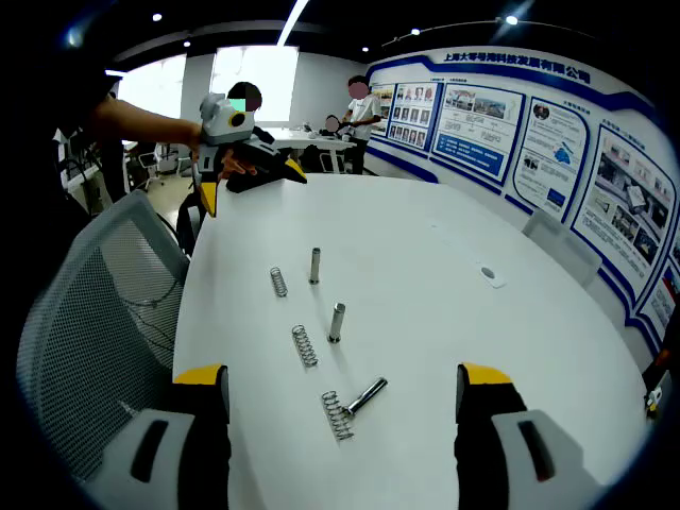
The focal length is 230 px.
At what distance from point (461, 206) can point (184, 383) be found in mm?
1005

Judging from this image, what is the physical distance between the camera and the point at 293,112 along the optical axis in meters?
3.785

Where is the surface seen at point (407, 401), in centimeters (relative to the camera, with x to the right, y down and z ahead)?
(6.9, 15.1, 20.4)

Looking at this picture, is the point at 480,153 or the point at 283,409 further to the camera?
the point at 480,153

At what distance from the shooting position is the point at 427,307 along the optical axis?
1.078 feet

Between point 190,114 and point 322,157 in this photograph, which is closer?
point 322,157

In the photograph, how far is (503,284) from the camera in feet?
1.368

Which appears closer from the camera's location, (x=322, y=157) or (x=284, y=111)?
(x=322, y=157)

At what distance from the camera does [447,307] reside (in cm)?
33.5

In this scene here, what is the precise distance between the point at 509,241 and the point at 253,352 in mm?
834

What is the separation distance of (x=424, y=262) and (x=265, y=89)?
15.724ft

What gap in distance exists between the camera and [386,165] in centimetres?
367.4

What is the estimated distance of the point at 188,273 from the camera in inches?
12.08

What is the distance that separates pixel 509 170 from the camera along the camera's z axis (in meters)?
1.636

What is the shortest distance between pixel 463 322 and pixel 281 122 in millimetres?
4850

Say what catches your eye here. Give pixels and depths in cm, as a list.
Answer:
- wall boards (478,132): 184.3 cm

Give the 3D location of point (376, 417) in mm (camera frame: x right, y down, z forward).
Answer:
(33, 156, 187)

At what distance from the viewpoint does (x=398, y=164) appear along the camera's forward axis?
3334 mm
